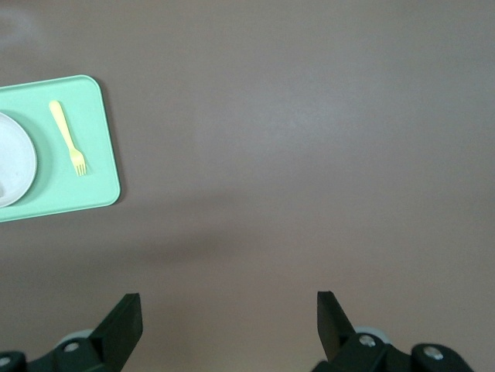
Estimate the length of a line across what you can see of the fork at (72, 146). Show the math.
Physical size ≈ 15.8 cm
Edges: (53, 101), (84, 175)
Size in pixels = √((84 - 53)² + (175 - 101)²) = 80 px
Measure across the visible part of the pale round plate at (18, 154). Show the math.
Physical size ≈ 15.3 cm
Edges: (18, 124), (18, 199)
Size in pixels = 199 - 124 = 75 px
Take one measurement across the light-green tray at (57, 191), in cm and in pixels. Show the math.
Physical size ≈ 26.8 cm
Edges: (40, 82), (61, 212)
Size in pixels = √((61 - 40)² + (212 - 82)²) = 132 px
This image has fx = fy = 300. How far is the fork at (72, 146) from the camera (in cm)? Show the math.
Distance from the camera = focal length · physical size / size in pixels = 300 · 15.8 / 80 = 59.2 cm
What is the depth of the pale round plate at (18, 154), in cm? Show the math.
Distance from the camera = focal length · physical size / size in pixels = 300 · 15.3 / 75 = 61.2 cm
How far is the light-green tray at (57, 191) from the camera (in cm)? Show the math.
Distance from the camera = focal length · physical size / size in pixels = 300 · 26.8 / 132 = 60.9 cm
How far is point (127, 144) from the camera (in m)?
0.61
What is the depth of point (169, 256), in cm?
63.7
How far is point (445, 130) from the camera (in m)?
0.61
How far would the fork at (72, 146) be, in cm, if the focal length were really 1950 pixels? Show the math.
Distance from the camera = focal length · physical size / size in pixels = 1950 · 15.8 / 80 = 385.1 cm
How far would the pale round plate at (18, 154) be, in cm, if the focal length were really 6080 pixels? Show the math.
Distance from the camera = focal length · physical size / size in pixels = 6080 · 15.3 / 75 = 1240.3 cm
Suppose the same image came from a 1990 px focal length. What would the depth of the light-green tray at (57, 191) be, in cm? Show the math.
Distance from the camera = focal length · physical size / size in pixels = 1990 · 26.8 / 132 = 404.0 cm
